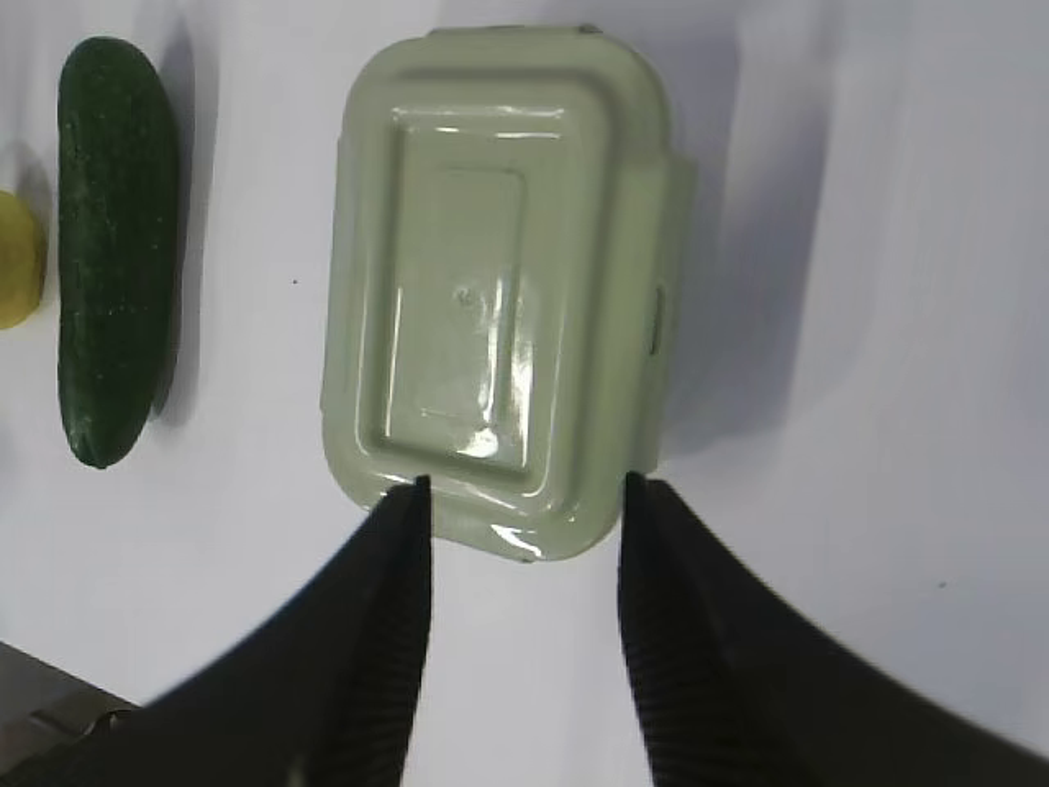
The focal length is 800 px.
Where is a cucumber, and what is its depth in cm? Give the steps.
Location: (118, 135)
Edge pixels: (118, 40), (118, 461)
Size in the image = 461 - 40 = 421 px
True size: about 17.0 cm
Distance = focal length * true size / size in the image = 800 * 17.0 / 421 = 32.3 cm
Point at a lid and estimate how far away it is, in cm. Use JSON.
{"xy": [512, 200], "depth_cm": 21.1}
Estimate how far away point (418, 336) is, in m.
0.23
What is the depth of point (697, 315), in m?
0.26
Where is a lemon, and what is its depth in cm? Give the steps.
Location: (20, 230)
Edge pixels: (22, 204), (22, 320)
Size in the image = 320 - 204 = 116 px
True size: about 5.5 cm
Distance = focal length * true size / size in the image = 800 * 5.5 / 116 = 37.9 cm
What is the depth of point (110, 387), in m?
0.33
